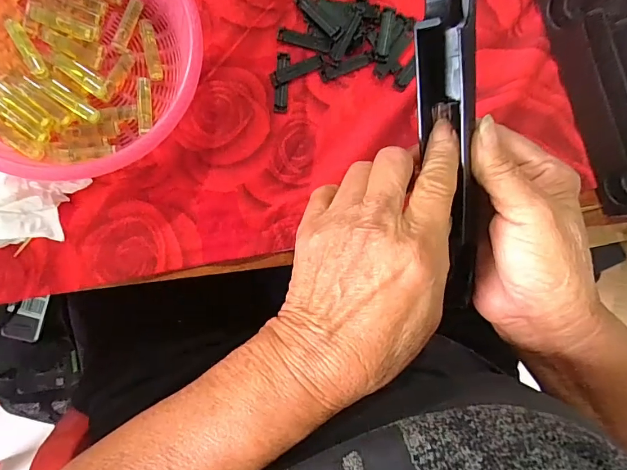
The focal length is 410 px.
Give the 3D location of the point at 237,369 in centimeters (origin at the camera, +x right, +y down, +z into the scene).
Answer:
(-3.9, 6.8, 20.6)

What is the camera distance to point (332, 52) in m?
0.323

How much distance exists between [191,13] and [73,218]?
158mm

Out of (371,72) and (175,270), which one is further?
(371,72)

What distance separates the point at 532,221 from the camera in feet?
0.732

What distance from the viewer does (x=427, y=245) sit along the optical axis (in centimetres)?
20.1

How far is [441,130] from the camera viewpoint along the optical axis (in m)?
0.240

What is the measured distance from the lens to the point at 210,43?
0.300 metres

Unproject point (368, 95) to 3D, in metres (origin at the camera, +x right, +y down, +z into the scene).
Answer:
(0.042, -0.110, 0.328)

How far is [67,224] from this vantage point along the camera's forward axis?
270mm

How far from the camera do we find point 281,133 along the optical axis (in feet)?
1.026

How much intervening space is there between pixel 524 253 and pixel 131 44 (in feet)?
0.945

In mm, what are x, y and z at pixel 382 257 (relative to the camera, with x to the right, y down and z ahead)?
(32, 11, 202)

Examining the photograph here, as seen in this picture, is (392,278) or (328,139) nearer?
(392,278)

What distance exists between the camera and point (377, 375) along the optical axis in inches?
8.13

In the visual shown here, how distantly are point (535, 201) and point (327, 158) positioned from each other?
0.146 meters

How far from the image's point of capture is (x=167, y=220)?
0.291 m

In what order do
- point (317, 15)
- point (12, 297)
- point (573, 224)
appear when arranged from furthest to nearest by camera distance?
point (317, 15), point (12, 297), point (573, 224)

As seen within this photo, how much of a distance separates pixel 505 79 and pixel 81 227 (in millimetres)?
349

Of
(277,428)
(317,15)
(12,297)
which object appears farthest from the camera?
(317,15)

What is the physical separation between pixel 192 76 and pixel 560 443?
0.276 m

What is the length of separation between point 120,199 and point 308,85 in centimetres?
16.5

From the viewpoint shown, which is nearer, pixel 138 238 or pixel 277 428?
pixel 277 428
